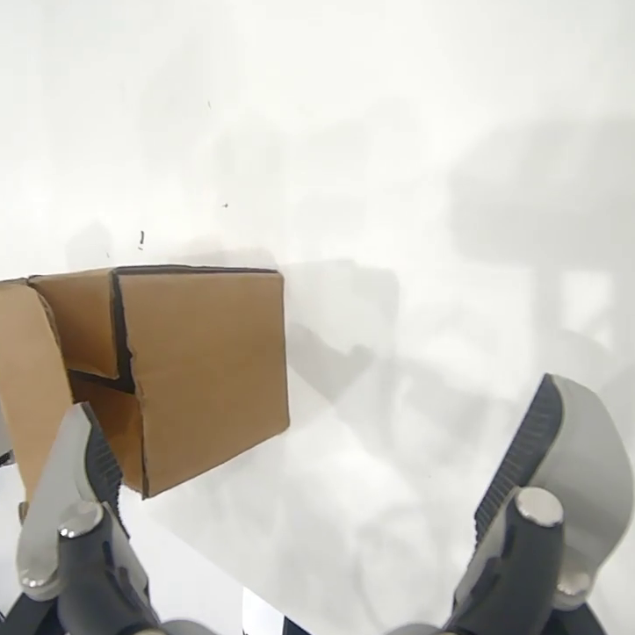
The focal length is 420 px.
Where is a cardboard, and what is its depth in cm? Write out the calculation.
Position in the image: (176, 355)
Opposite edges: (124, 268), (134, 488)
Span in pixels = √((134 − 124)² + (488 − 268)²) = 220 px
True span ≈ 7.6 cm
Distance = focal length × true span ÷ span in pixels = 420 × 7.6 ÷ 220 = 14.5 cm
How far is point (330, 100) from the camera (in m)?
0.166
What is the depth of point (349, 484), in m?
0.201
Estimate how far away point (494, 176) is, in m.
0.137
